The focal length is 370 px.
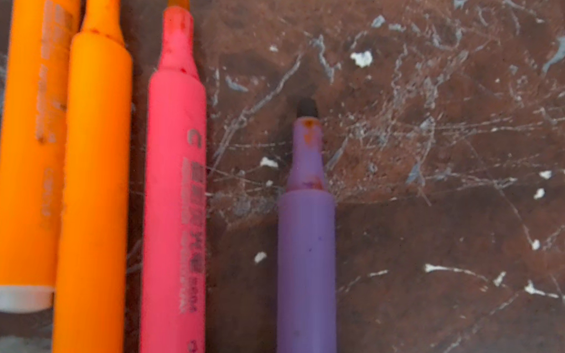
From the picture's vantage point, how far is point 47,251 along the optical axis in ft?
0.31

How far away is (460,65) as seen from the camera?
0.388 ft

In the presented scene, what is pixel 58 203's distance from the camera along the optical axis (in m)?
0.10

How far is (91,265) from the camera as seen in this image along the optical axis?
90 mm

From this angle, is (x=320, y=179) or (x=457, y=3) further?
(x=457, y=3)

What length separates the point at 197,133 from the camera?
10.2 centimetres

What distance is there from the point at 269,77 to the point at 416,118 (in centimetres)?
4.6

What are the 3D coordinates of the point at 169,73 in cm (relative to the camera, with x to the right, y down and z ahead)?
(-2.9, -2.4, 10.3)

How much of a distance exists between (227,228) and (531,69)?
0.10 meters

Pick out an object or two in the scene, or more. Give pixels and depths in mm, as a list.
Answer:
- purple pen (305,308): 84 mm
- pink pen (172,279): 89 mm

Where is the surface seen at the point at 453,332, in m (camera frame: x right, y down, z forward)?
(0.048, 0.041, 0.097)

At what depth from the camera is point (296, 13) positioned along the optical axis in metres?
0.12

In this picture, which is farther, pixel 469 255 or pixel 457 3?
pixel 457 3

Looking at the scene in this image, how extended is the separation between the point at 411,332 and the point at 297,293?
0.04 metres

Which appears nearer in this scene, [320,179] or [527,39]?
[320,179]

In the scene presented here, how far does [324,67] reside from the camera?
119mm

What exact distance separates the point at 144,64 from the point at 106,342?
0.245ft

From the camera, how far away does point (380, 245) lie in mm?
104
